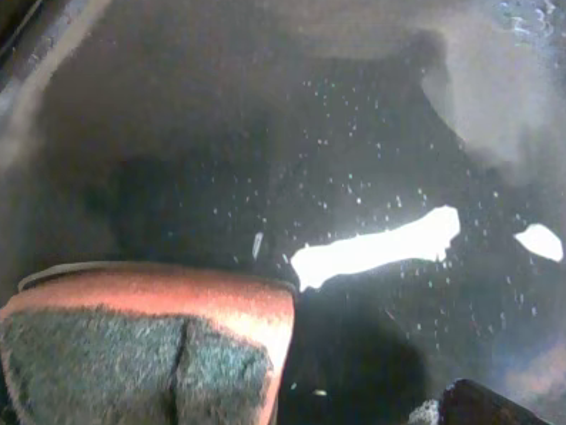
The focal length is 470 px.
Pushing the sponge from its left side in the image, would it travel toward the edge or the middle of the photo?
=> the middle
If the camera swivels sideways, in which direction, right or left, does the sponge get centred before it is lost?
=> left
